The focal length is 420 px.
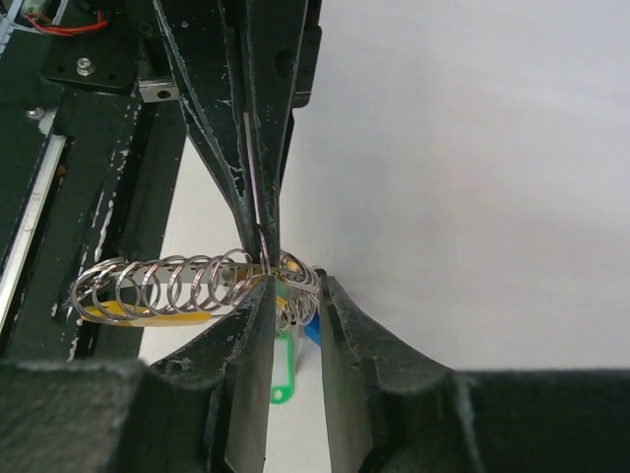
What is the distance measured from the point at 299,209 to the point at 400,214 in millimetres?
82

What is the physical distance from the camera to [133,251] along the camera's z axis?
30.7cm

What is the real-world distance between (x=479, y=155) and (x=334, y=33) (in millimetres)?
177

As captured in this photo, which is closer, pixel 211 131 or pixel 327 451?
pixel 211 131

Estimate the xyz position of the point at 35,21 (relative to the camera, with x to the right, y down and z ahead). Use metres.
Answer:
(-0.233, -0.179, 0.342)

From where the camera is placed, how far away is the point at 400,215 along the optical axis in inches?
13.58

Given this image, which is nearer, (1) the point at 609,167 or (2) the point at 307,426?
(2) the point at 307,426

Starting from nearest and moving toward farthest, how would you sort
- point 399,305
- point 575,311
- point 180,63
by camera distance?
point 180,63, point 399,305, point 575,311

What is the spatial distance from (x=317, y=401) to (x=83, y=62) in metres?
0.32

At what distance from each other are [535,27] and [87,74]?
17.27 inches

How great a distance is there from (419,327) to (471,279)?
0.195 ft

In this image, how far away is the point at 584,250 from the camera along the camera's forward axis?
0.36 metres

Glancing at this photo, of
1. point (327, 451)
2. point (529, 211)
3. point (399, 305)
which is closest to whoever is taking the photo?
point (327, 451)

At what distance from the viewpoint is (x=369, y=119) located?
37.3 cm

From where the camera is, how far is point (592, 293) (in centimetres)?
34.8

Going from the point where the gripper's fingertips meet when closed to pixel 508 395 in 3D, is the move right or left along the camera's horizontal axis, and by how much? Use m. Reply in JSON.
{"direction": "right", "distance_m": 0.022}

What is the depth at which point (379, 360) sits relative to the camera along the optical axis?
0.259ft

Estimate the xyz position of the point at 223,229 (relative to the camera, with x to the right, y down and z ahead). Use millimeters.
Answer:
(-69, -5, 317)

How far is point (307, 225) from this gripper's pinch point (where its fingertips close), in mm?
181

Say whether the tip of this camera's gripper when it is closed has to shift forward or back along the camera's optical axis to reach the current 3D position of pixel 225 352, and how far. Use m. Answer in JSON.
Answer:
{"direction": "back", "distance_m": 0.067}

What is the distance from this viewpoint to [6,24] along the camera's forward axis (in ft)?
1.13

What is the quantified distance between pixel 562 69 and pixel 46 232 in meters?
0.49

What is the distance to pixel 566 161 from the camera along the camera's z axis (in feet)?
1.28

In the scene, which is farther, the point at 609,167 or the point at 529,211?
the point at 609,167

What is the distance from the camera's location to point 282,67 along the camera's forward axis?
5.80 inches

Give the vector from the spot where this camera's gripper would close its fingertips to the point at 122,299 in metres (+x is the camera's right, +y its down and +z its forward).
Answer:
(-0.066, 0.006, 0.008)

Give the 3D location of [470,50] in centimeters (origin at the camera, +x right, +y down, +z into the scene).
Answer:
(15.3, -18.3, 42.0)
